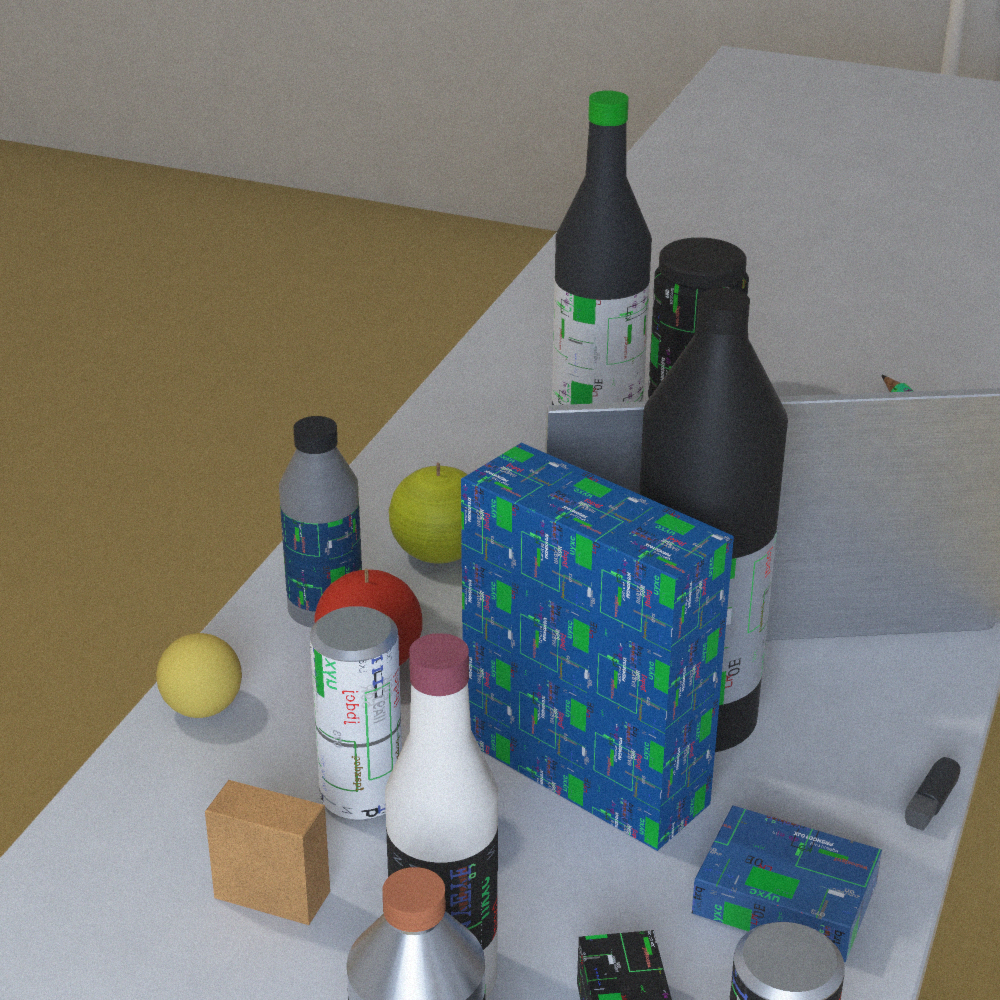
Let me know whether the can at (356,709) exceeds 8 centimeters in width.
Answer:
no
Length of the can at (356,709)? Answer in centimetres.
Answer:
13.9 centimeters
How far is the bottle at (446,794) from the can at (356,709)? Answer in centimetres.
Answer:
16.9 centimeters
